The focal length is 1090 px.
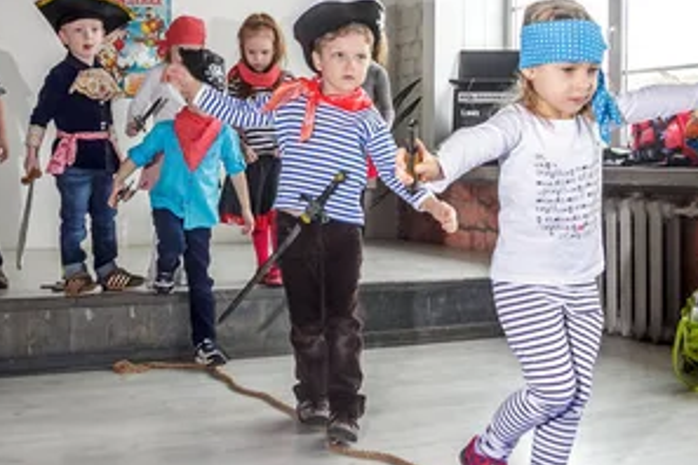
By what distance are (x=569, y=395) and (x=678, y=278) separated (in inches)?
104

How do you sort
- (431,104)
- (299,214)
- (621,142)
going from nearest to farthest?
1. (299,214)
2. (621,142)
3. (431,104)

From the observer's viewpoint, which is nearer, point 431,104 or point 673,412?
point 673,412

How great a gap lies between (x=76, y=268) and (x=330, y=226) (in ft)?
5.24

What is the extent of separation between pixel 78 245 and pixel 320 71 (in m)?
1.71

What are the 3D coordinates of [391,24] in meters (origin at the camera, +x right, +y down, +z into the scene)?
(0.29, -1.43, 7.40)

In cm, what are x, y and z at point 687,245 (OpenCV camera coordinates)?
(155, 6, 493)

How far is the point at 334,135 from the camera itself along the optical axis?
126 inches

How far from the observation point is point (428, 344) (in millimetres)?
4927

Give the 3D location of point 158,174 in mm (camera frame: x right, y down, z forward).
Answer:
(-728, -223, 4220)

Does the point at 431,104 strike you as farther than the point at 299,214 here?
Yes

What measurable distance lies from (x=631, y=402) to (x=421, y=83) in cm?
376

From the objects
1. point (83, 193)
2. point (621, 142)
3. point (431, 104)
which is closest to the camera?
point (83, 193)

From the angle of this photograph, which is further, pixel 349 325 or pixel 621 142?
pixel 621 142

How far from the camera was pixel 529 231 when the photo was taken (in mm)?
2400

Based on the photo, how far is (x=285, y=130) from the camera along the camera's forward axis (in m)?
3.24

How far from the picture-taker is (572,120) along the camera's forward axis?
2477 mm

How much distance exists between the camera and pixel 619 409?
3.63 meters

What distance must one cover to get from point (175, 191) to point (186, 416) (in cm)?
96

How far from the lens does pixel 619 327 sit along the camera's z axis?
505 centimetres

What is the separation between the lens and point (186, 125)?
415 cm

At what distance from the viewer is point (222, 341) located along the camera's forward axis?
4578 millimetres

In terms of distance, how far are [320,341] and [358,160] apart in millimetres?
587
